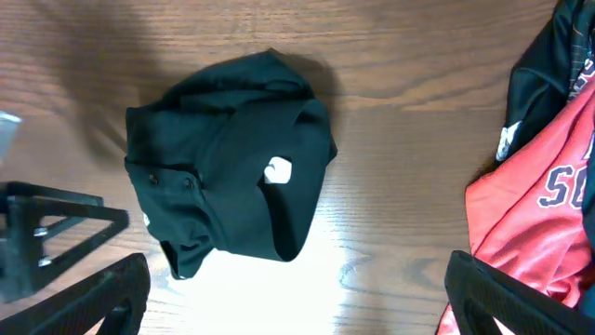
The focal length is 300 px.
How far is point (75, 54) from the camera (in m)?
0.365
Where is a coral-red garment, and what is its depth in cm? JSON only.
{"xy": [527, 237], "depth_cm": 33.7}
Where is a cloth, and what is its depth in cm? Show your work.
Position in the image: (240, 116)
Endpoints: (137, 196), (331, 139)
Size in pixels = √((331 - 137)² + (196 - 139)²) = 202 px
True size ≈ 21.2 cm
Distance = focal length · true size / size in pixels = 300 · 21.2 / 202 = 31.5 cm
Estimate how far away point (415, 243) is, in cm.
37.0
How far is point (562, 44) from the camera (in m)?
0.310
